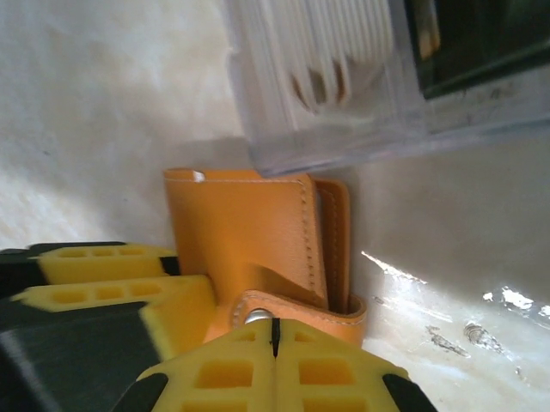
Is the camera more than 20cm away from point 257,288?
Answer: no
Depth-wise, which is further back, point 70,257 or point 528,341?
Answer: point 70,257
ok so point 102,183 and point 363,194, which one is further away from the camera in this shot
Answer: point 102,183
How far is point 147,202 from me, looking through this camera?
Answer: about 16.9cm
